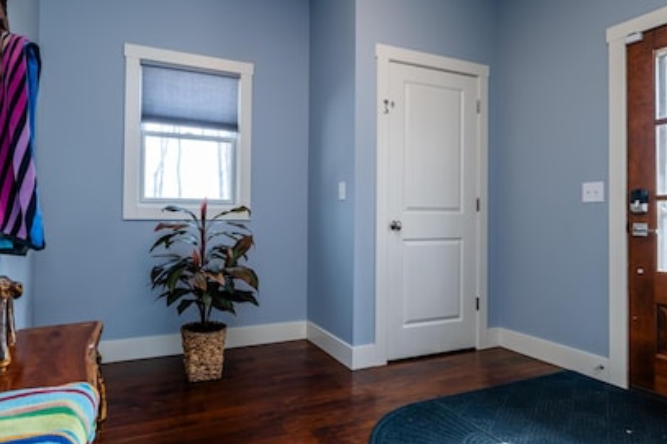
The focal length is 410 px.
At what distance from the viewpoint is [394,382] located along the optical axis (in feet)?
8.28

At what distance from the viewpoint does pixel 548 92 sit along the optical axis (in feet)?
9.68

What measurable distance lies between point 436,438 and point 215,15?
2.98m

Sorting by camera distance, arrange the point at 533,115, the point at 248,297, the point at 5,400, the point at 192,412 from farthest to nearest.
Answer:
the point at 533,115, the point at 248,297, the point at 192,412, the point at 5,400

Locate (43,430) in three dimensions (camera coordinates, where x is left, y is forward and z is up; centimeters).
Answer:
(55, 75, -39)

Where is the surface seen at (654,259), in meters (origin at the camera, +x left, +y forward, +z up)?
(-1.73, 2.43, -0.20)

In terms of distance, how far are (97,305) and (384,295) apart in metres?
1.89

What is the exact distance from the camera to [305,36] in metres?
3.27

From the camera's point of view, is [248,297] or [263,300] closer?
[248,297]

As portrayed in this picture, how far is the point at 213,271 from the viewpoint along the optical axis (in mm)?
2471

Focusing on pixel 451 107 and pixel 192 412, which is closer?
pixel 192 412

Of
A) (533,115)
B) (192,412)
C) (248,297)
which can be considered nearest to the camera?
(192,412)

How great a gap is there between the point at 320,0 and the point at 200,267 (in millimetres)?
2209

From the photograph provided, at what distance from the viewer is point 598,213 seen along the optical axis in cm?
266

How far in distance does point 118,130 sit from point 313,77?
4.92 feet

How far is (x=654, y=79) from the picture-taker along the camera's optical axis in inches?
94.9

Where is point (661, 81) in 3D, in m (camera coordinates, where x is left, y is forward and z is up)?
(-1.78, 2.41, 0.78)

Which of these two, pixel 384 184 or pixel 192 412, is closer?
pixel 192 412

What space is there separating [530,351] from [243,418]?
6.94 ft

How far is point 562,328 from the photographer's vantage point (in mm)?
2892

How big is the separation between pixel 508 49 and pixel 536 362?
7.45ft

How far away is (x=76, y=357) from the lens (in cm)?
142

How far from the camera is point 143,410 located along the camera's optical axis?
203 cm
